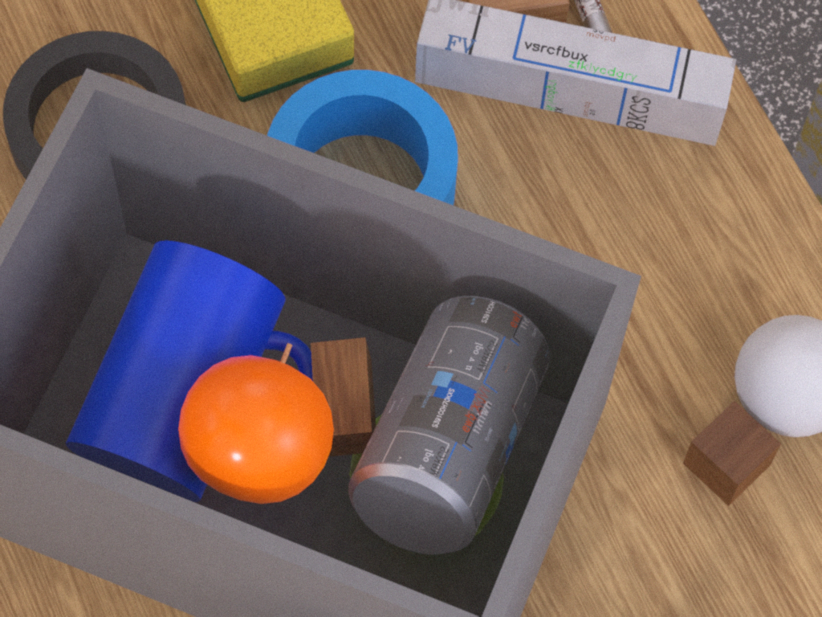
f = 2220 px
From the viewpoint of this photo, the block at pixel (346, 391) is 1103 millimetres away.
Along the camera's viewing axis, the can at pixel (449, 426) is 1066 millimetres out.
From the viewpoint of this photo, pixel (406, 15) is 1341 millimetres away.
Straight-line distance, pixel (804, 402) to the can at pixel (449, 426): 225 millimetres.
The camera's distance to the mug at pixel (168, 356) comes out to 1092 millimetres.
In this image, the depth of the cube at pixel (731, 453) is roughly 1193 millimetres.
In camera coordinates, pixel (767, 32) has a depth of 2341 millimetres.
